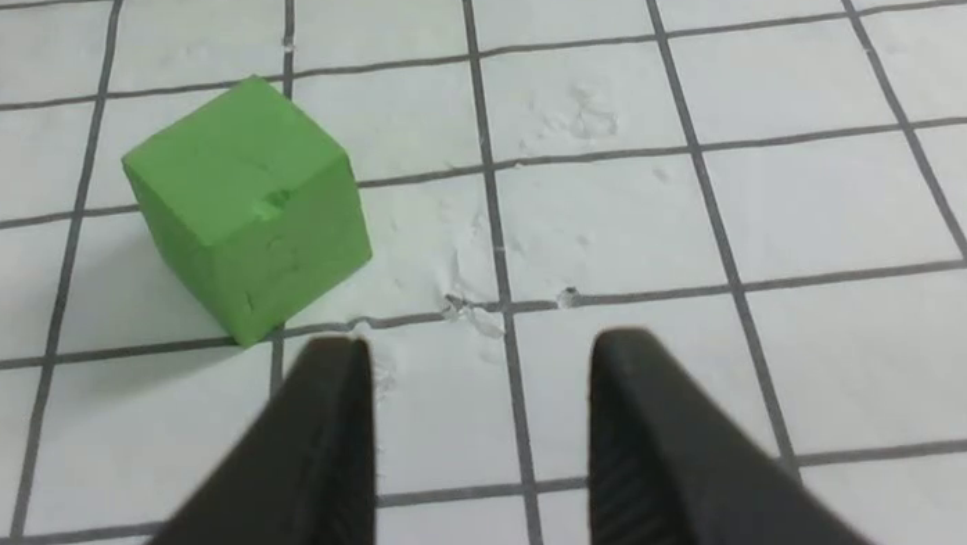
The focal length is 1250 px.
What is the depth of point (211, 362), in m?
0.249
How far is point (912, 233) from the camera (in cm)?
25.4
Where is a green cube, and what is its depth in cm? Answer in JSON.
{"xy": [247, 208], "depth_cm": 23.1}
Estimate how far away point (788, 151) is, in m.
0.274
